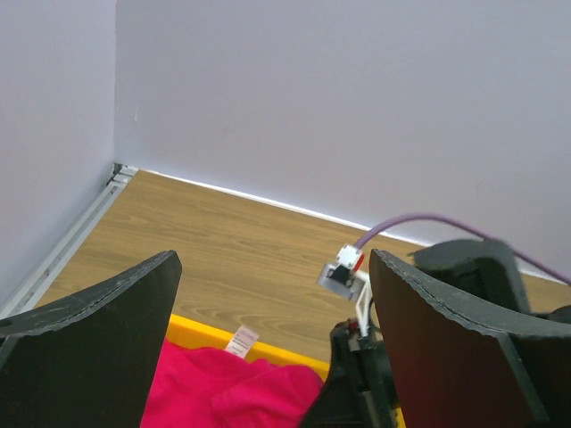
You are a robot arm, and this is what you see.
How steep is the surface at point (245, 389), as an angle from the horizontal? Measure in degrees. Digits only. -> 22
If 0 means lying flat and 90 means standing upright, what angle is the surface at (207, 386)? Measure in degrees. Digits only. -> 36
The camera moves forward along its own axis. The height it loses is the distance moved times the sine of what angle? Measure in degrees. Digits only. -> 34
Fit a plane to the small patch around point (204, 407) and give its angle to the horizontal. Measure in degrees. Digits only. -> 3
